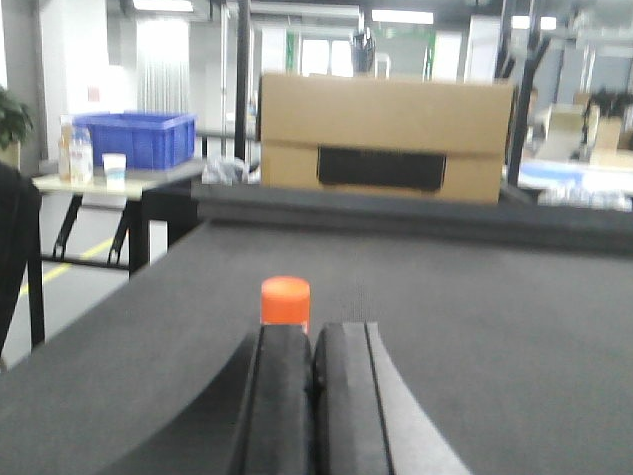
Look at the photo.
Which object has the greater depth, pixel (272, 405) or the side table at (97, 179)? Answer in JSON.
Answer: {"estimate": "side table at (97, 179)"}
From where this photo was taken, how far away is pixel (150, 414) (mm)? Roughly is fine. Answer in JSON.
Answer: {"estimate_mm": 399}
camera to pixel (279, 272) distance pls
(in mm) Roughly is fine. Answer in JSON.
Answer: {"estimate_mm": 728}
Let me check the distance from pixel (404, 118) to the side table at (97, 179). (in mm) Roughly is fine. Answer in JSON.
Answer: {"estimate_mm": 1055}
Could you estimate how far pixel (306, 202) is from the camera (mm)? Roughly is fine. Answer in JSON.
Answer: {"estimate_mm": 943}
checking depth order, pixel (551, 394) or pixel (213, 414) nearer the camera? Answer in JSON.
Answer: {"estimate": "pixel (213, 414)"}
Estimate how far from the lens pixel (404, 118) is. (in mm) Roughly is fine. Answer in JSON.
Answer: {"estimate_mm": 917}
